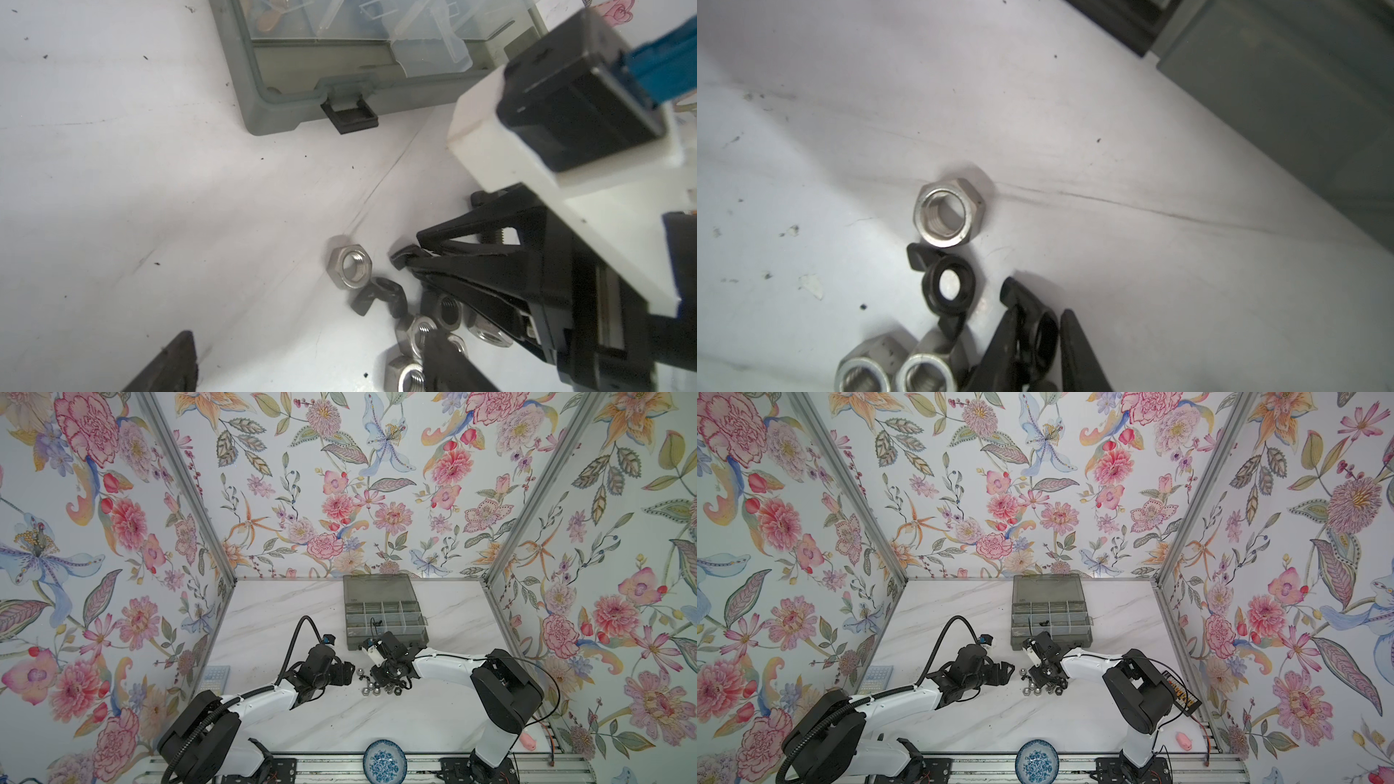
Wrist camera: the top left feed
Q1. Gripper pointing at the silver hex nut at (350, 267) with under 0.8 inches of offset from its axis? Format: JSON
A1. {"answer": false}

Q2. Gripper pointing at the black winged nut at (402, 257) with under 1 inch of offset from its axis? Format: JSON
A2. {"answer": false}

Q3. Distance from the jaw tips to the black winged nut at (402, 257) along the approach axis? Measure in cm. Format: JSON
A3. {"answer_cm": 9.1}

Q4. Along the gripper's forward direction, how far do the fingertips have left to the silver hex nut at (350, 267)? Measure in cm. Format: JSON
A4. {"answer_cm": 7.1}

